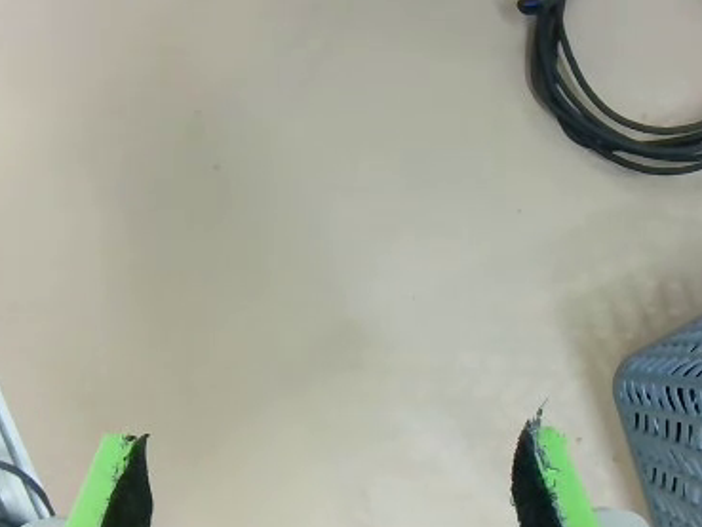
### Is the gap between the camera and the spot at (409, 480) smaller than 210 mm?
Nope.

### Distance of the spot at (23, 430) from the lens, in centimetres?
Approx. 33.5 cm.

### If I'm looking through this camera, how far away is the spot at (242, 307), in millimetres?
Approx. 348 mm.

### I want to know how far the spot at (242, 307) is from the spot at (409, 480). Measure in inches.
Approx. 5.0 in.

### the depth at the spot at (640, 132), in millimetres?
Approx. 371 mm.

